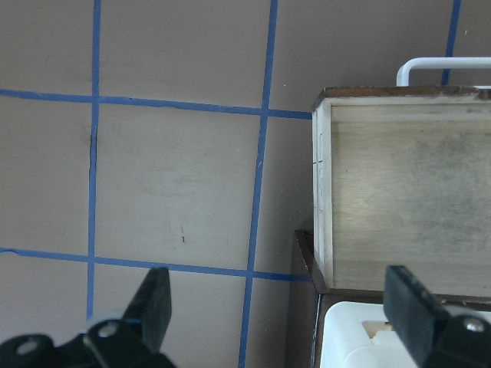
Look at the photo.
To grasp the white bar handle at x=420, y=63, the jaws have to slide right.
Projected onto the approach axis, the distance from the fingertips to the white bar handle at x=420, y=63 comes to 22.2 centimetres.
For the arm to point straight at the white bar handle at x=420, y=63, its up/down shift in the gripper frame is 11.4 centimetres up.
